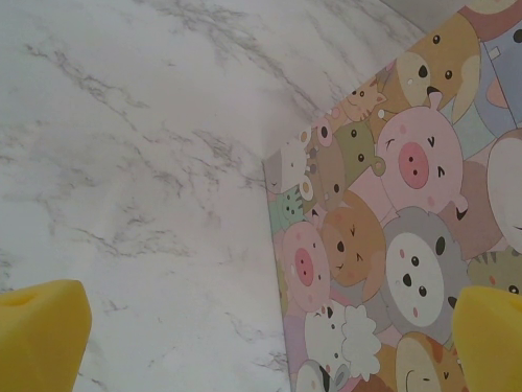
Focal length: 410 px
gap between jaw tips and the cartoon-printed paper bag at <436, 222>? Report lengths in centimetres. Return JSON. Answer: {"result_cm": 15.0}
